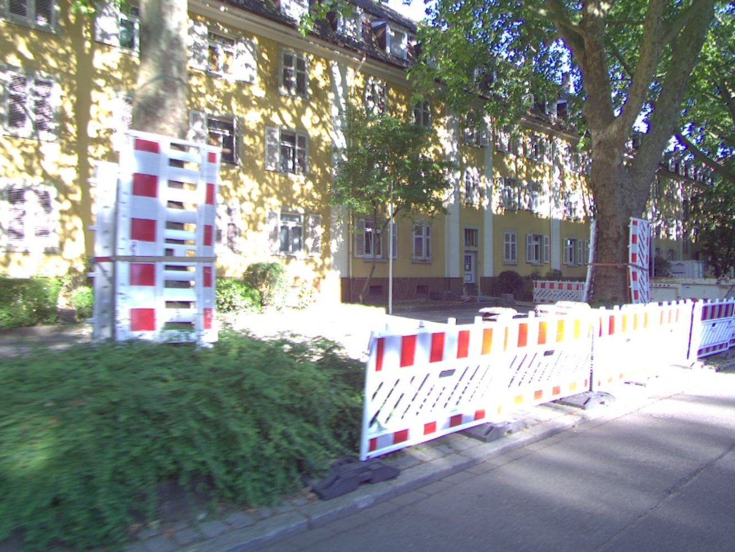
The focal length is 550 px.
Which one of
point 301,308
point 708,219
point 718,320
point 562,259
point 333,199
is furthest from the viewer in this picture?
point 708,219

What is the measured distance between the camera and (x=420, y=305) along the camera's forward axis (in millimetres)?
20688

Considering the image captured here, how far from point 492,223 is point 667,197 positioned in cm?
2826

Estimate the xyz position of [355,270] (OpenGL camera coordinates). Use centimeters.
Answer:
(-53, 23, -2299)

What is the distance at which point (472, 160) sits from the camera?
1131 inches

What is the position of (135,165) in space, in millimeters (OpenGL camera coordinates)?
(-2108, 966, -4874)

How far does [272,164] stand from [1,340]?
1142cm

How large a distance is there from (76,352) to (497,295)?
22309 millimetres

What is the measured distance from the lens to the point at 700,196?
175 feet

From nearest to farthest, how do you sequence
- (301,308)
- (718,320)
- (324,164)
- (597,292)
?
(718,320)
(597,292)
(301,308)
(324,164)

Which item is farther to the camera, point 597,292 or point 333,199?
point 333,199

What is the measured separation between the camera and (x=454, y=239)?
1083 inches

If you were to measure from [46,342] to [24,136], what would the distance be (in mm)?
12019

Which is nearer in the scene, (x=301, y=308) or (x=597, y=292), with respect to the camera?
(x=597, y=292)

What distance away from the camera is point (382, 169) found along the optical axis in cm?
1992

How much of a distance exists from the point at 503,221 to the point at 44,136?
76.0 ft

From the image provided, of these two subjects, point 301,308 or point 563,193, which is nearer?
point 301,308

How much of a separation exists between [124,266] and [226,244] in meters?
13.9

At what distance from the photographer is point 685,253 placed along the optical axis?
174ft

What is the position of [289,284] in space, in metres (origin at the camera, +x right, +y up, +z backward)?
(-2.46, -0.25, -17.12)

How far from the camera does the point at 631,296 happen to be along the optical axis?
12.9 metres

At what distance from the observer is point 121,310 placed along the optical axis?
15.7ft

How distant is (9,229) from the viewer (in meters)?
13.9
